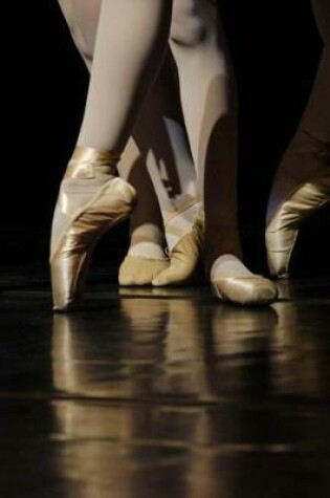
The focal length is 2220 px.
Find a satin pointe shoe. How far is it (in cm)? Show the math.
Location: (84, 220)
Edges: (57, 310), (105, 153)
Span in pixels = √((105 − 57)² + (310 − 153)²) = 164 px
Physical span ≈ 25.0 cm
Depth = focal length × physical span / span in pixels = 2220 × 25.0 / 164 = 338.4 cm
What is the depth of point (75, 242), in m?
3.36
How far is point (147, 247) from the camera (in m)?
3.92
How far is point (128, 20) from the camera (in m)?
3.33
